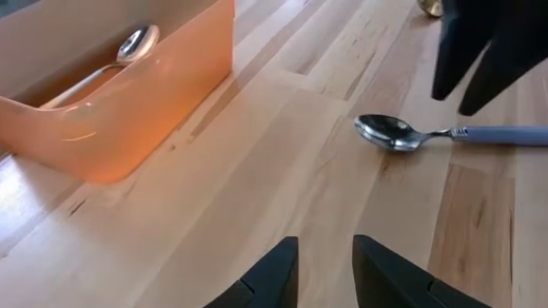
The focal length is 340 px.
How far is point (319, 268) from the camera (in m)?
0.189
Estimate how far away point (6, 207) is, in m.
0.216
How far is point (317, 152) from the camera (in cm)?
24.8
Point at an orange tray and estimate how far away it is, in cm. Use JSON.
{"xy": [93, 137], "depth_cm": 19.6}
